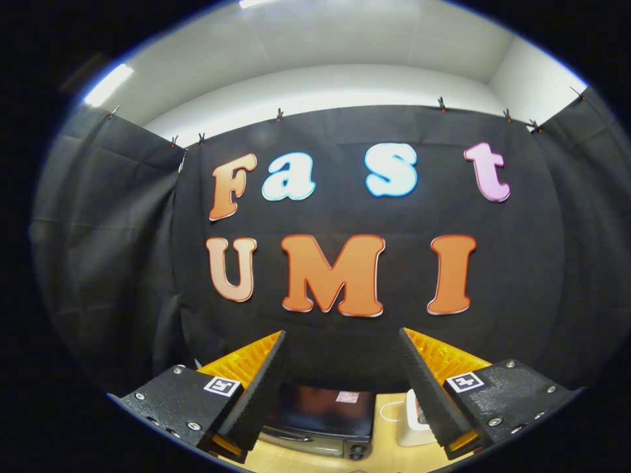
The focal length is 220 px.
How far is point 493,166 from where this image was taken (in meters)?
0.51

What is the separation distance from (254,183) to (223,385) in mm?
843

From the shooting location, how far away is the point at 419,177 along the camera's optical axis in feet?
1.98

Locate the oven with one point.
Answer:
(324, 420)

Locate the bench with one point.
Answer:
[383,453]

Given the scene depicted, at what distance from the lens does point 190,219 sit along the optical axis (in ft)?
3.11

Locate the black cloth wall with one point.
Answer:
(110, 263)

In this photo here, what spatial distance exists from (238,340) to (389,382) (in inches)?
25.04

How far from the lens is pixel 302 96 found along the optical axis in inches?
33.46

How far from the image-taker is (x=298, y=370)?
0.68m

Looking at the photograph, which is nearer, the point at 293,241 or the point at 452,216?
the point at 452,216

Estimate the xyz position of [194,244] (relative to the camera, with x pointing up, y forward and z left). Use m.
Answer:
(-0.038, 0.922, 0.587)

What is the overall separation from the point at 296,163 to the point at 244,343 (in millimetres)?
852

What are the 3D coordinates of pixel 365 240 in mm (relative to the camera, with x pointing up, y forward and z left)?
(-12, 640, -150)

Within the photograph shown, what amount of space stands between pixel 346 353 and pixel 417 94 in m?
1.22

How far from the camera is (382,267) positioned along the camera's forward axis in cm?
61.8

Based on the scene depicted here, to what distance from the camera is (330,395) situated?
21.22 inches

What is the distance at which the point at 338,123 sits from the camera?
0.72 metres

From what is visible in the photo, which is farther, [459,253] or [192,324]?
[192,324]

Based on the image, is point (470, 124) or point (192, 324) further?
point (192, 324)
